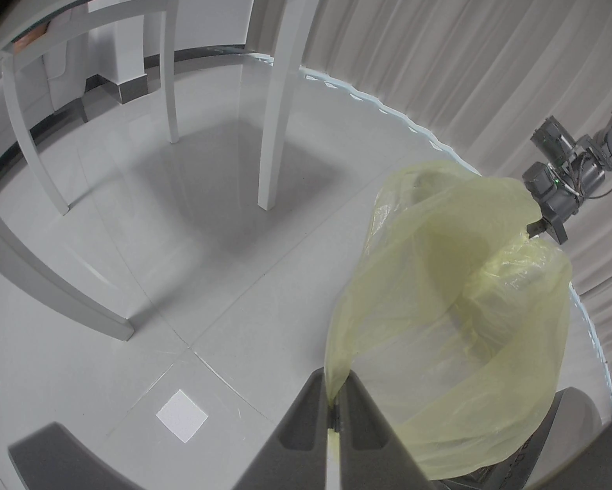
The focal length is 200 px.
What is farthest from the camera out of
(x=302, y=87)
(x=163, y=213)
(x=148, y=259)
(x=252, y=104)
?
(x=302, y=87)

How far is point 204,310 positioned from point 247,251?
0.121 meters

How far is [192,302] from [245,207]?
0.209 metres

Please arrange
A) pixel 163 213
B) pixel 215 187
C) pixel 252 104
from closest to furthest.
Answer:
pixel 163 213
pixel 215 187
pixel 252 104

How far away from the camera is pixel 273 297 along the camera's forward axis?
0.314m

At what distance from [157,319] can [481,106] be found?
61.07 inches

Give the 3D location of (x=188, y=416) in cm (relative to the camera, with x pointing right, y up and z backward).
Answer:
(-16.3, -21.8, -19.1)

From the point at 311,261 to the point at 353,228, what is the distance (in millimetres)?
137

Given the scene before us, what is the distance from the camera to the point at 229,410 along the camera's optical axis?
8.22 inches

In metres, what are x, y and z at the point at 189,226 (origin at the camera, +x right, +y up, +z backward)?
(-0.218, 0.038, -0.355)

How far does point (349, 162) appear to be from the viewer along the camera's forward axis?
1.963 ft

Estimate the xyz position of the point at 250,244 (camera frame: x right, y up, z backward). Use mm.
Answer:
(-99, 1, -360)

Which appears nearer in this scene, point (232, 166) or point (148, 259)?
point (148, 259)

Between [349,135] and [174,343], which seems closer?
[174,343]

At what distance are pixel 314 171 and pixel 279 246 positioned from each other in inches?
10.19

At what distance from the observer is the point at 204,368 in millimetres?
233

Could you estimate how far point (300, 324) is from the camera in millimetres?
297

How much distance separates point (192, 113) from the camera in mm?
605

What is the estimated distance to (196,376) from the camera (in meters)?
0.225

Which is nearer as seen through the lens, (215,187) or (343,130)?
(215,187)

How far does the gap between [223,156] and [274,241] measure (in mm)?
293

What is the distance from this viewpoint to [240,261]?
0.337 meters

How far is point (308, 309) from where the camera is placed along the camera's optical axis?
1.031 ft
